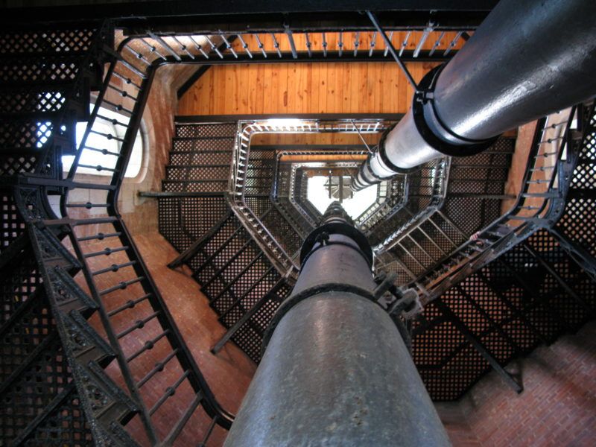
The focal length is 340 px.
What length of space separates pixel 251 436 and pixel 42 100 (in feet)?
12.5

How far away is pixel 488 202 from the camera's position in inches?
365

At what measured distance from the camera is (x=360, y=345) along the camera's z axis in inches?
43.9

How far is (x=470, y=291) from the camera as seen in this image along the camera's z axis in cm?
539

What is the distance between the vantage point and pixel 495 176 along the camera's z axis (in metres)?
8.95

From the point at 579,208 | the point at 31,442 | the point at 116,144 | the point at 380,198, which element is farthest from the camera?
the point at 380,198

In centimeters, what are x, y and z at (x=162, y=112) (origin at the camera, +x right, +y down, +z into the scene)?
(-302, -247, 759)

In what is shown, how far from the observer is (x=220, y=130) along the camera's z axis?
319 inches

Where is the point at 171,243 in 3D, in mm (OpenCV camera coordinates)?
(-2761, 432, 7430)

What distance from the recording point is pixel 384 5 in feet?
10.3

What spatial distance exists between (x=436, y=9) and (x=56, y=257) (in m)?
3.99

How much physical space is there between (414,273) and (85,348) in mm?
8978

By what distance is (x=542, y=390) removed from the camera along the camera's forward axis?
4547mm

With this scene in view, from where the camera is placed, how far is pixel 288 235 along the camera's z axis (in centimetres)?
1191

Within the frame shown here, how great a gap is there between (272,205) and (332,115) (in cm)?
406

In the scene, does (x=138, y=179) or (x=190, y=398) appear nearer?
(x=190, y=398)

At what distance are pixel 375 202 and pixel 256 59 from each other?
15.1 m

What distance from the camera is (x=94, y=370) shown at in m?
2.47

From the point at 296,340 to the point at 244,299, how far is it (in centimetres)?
559

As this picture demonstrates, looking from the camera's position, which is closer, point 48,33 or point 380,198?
point 48,33

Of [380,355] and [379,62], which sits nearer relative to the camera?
[380,355]

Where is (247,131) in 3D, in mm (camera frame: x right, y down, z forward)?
(-1216, -2225, 8219)

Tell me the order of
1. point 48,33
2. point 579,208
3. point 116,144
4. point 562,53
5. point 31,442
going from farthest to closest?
point 116,144 > point 579,208 > point 48,33 > point 31,442 > point 562,53
